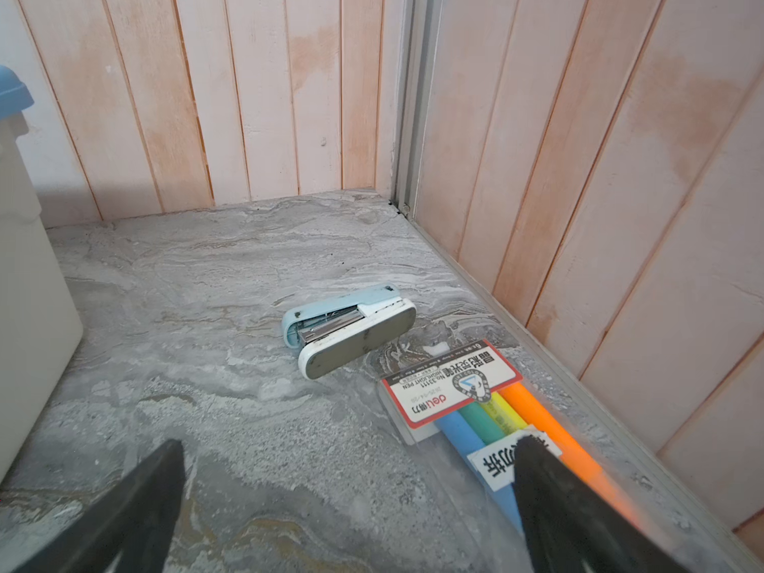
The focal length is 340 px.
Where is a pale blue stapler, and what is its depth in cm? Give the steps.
Pixel: (336, 329)
Endpoints: (336, 297), (364, 353)
Apparent size = √((364 - 336)² + (353 - 297)²) = 63 px
Actual size ≈ 4.7 cm
Distance from the camera = focal length · actual size / apparent size = 340 · 4.7 / 63 = 25.4 cm
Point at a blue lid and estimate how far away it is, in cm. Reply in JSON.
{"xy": [1, 94], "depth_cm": 18.1}
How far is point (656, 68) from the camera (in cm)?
22.7
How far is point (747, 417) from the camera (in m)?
0.210
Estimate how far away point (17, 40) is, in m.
0.339
